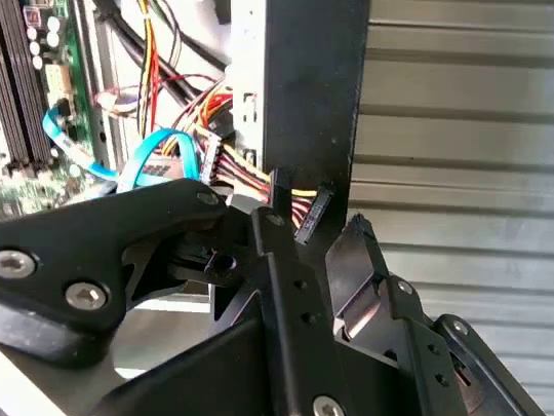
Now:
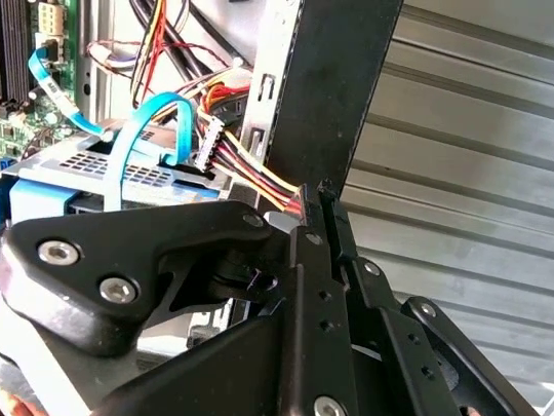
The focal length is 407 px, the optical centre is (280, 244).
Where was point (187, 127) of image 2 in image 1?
[191, 157]
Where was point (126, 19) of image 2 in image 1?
[126, 63]
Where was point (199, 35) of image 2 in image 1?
[195, 63]
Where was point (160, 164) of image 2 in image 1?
hidden
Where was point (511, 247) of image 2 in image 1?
out of view
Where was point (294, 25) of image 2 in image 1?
[265, 38]
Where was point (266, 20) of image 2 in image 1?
[235, 39]
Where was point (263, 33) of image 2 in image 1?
[235, 53]
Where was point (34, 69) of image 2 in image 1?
[48, 129]
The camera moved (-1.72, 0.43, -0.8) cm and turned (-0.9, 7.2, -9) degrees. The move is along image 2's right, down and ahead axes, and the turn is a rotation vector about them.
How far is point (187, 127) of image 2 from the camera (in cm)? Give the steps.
In image 1: (191, 157)
Lens distortion: small
Without the rotation = (191, 157) rotated by (0.9, -7.2, 9) degrees = (151, 130)
Parallax in x = 151 - 187 = -36 px
Pixels from centre = 151 - 280 = -129 px
Depth = (focal length · move right - pixels from centre · move ahead) / parallax = (407 · (-1.72) - (-129) · (-0.8)) / (-36) = (-700.04 - 103.2) / (-36) = -803.24 / (-36) = 22.3 cm
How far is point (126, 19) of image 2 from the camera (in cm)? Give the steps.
In image 1: (126, 63)
Lens distortion: small
Without the rotation = (126, 63) rotated by (0.9, -7.2, 9) degrees = (97, 18)
Parallax in x = 97 - 126 = -29 px
Pixels from centre = 97 - 280 = -183 px
Depth = (focal length · move right - pixels from centre · move ahead) / parallax = (407 · (-1.72) - (-183) · (-0.8)) / (-29) = (-700.04 - 146.4) / (-29) = -846.44 / (-29) = 29.2 cm
